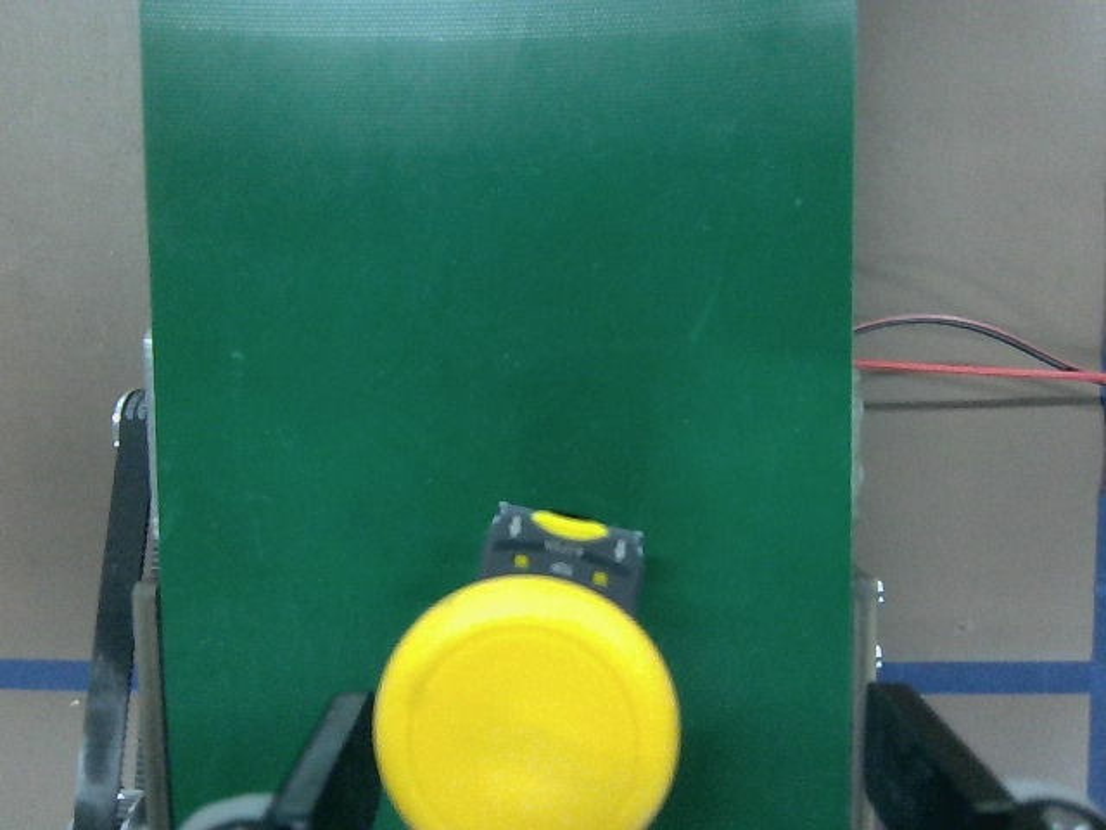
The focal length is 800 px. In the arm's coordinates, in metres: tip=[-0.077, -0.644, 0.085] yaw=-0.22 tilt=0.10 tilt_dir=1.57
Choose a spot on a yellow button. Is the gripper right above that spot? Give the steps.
Yellow button: pixel (527, 716)
Where the gripper would land: (615, 704)
Gap right in the picture ≈ -0.015 m
Gap up in the picture ≈ 0.010 m
Picture right, in the arm's axes = (cos(yaw), sin(yaw)) = (cos(-0.22), sin(-0.22)) = (0.976, -0.218)
Picture up, in the arm's axes = (-sin(yaw), cos(yaw)) = (0.218, 0.976)
Move = gap right · picture right + gap up · picture up = -0.015 · (0.976, -0.218) + 0.010 · (0.218, 0.976) = (-0.012, 0.013) m
Goal = tip + move = (-0.077, -0.644) + (-0.012, 0.013) = (-0.089, -0.631) m
Length of the move = √((-0.012)² + 0.013²) = 0.018 m
Lined up (within 0.02 m)? 0.018 < 0.02, so yes
